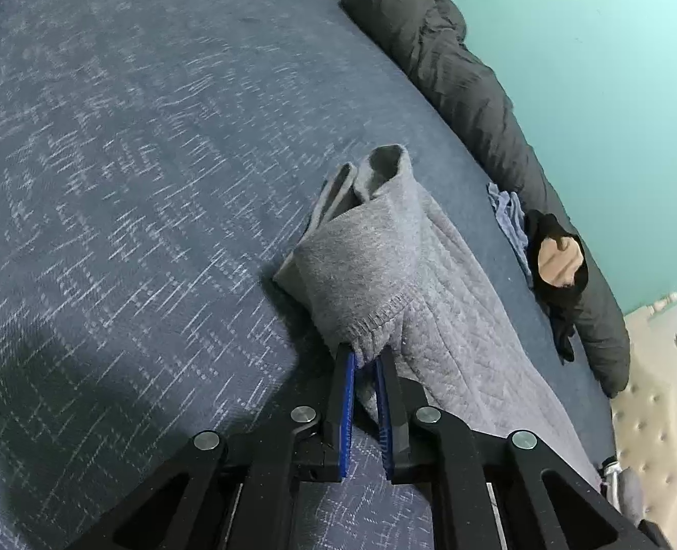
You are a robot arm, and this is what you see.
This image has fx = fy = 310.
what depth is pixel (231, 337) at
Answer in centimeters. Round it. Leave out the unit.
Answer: 12
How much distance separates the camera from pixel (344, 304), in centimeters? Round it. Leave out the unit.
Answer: 12
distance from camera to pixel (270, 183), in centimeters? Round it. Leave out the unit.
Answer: 17
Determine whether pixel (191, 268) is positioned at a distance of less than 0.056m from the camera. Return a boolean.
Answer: False
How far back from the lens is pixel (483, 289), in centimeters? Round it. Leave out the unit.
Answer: 25
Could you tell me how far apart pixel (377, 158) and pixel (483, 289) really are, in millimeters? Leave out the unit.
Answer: 145
